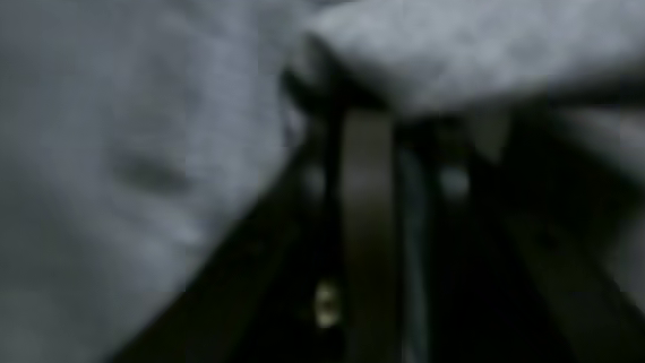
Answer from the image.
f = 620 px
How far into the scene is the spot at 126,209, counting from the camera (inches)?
Roughly 7.9 in.
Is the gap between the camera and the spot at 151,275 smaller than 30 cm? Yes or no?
Yes.
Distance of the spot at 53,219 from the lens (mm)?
Roughly 209 mm.
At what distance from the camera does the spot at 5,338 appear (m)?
Roughly 0.216 m.
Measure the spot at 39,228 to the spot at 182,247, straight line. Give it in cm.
Roughly 5.0 cm.
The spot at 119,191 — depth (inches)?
Roughly 7.9 in.
